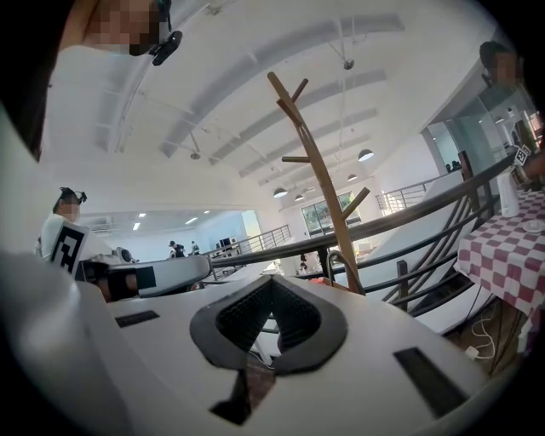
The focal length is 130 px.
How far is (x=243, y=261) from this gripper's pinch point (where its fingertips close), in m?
0.915

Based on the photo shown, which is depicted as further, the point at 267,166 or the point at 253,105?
the point at 267,166

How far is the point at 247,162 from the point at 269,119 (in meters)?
1.806

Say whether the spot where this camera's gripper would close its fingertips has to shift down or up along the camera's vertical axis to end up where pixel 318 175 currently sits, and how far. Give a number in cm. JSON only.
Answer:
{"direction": "up", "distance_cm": 15.1}

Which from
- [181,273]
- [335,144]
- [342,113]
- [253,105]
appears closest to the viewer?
[181,273]

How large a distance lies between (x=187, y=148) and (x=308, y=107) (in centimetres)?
314.3

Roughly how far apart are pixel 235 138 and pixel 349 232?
11.722 feet

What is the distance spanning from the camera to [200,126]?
7.298 ft

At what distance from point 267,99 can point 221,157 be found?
7.086 ft

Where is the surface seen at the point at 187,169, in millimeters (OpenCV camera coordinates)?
(-2558, -1364, 3307)

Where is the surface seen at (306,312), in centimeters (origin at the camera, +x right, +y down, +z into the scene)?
(2.0, 5.9, 6.5)

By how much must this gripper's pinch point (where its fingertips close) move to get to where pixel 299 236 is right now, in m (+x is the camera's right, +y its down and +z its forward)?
(1.223, 0.967, 5.849)

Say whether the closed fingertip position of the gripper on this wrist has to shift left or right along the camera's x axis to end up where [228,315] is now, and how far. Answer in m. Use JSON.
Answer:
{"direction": "left", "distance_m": 0.019}

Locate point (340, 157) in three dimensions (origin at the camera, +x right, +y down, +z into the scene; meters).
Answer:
(2.774, -2.403, 4.754)

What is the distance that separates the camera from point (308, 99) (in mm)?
2413

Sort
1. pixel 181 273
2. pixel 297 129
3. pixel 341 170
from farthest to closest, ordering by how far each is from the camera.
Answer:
pixel 341 170 → pixel 297 129 → pixel 181 273

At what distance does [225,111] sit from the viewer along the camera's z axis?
2.210 meters

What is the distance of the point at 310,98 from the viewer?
2.391 m

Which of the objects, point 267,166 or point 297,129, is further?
point 267,166

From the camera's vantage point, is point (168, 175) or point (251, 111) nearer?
point (251, 111)

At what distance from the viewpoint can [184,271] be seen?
10.3 centimetres

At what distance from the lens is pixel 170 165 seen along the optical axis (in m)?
2.881

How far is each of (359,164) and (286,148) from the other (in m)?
3.602

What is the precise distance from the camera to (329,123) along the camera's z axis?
10.874 ft

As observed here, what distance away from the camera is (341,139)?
3.917 m

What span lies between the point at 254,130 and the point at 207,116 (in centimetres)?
128.6

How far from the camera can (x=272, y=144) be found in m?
3.903
